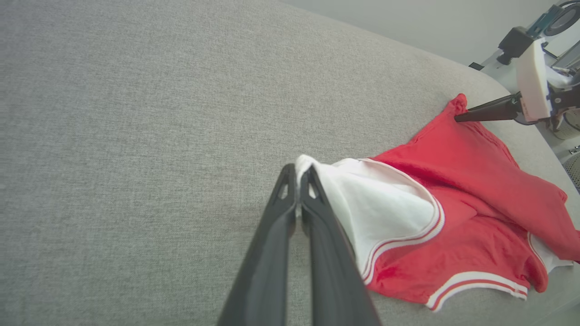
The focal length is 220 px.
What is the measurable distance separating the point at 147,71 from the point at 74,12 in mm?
103

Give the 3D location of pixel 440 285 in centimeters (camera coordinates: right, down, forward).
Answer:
(14.1, 12.1, 19.9)

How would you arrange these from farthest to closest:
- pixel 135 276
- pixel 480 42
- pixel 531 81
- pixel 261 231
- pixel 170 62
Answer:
pixel 480 42, pixel 531 81, pixel 170 62, pixel 135 276, pixel 261 231

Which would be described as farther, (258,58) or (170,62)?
(258,58)

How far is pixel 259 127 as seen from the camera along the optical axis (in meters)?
0.202

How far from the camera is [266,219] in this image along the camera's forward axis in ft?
0.239

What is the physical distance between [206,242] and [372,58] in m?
0.332

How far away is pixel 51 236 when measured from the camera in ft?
0.406

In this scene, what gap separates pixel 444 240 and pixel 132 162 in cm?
28.9

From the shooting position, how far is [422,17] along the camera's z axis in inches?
23.69

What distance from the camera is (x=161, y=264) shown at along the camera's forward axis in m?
0.138

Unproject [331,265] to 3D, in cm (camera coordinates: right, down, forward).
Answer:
(1.2, 3.1, 6.1)

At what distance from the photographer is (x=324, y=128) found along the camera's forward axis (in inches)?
8.94

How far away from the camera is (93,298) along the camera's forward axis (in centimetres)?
12.0

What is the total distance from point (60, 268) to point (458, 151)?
397 millimetres

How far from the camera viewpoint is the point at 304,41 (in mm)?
293

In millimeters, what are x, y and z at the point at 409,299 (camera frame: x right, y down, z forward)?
(103, 123, 183)

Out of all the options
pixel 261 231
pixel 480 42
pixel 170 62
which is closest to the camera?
pixel 261 231

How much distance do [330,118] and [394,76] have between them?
6.59 inches

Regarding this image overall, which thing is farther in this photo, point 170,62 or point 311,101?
point 311,101

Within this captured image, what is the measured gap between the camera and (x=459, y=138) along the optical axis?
29.7cm

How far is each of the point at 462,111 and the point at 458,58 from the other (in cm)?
57.1

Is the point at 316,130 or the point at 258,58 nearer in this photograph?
the point at 316,130
